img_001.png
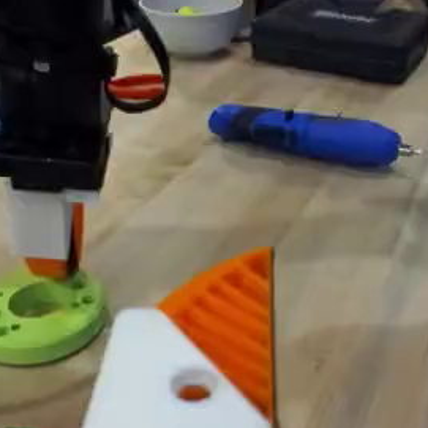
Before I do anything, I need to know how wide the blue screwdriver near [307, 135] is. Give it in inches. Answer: Around 1.8 inches.
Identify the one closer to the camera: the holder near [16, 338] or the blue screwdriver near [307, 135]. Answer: The holder.
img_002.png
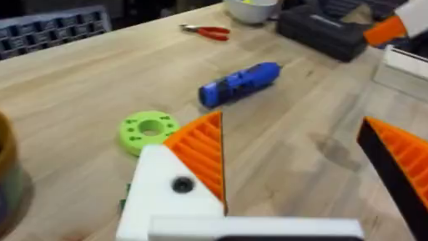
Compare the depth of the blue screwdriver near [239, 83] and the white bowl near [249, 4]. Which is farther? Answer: The white bowl.
